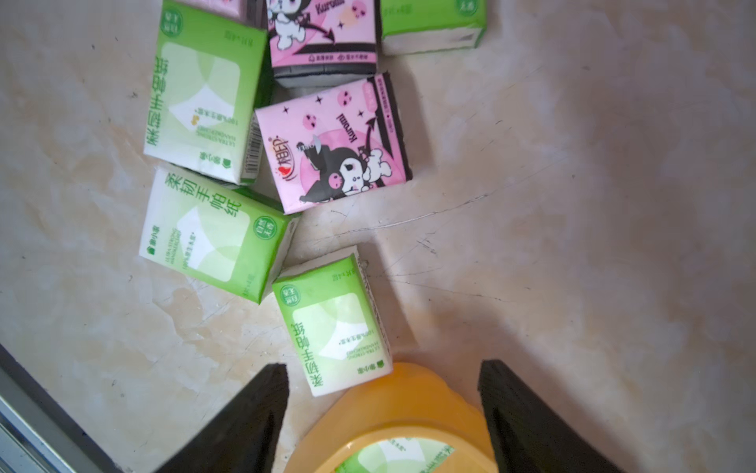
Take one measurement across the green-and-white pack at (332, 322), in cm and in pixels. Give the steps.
Real span ≈ 5.3 cm
Opposite edges: (291, 336), (375, 308)
Span in the image = √((375 − 291)² + (336 − 308)²) = 89 px
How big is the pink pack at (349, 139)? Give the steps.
Real span ≈ 7.2 cm
Opposite edges: (269, 162), (400, 126)
Span in the image = √((400 − 269)² + (162 − 126)²) = 136 px
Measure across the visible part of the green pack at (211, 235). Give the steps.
Real span ≈ 5.1 cm
Opposite edges: (195, 277), (230, 189)
Span in the image = √((230 − 195)² + (277 − 189)²) = 95 px
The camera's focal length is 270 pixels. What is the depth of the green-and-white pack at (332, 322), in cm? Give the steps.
Depth = focal length × real span / span in the image = 270 × 5.3 / 89 = 16.1 cm
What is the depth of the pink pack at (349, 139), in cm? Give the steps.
Depth = focal length × real span / span in the image = 270 × 7.2 / 136 = 14.3 cm
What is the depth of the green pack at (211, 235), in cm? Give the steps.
Depth = focal length × real span / span in the image = 270 × 5.1 / 95 = 14.5 cm
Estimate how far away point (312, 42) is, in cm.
13.2
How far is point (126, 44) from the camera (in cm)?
15.7
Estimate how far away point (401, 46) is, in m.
0.145
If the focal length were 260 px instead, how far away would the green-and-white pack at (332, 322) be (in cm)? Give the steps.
Depth = focal length × real span / span in the image = 260 × 5.3 / 89 = 15.5 cm
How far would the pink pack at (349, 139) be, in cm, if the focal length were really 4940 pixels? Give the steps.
Depth = focal length × real span / span in the image = 4940 × 7.2 / 136 = 261.5 cm
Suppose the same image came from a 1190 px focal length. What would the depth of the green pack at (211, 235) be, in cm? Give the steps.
Depth = focal length × real span / span in the image = 1190 × 5.1 / 95 = 63.9 cm
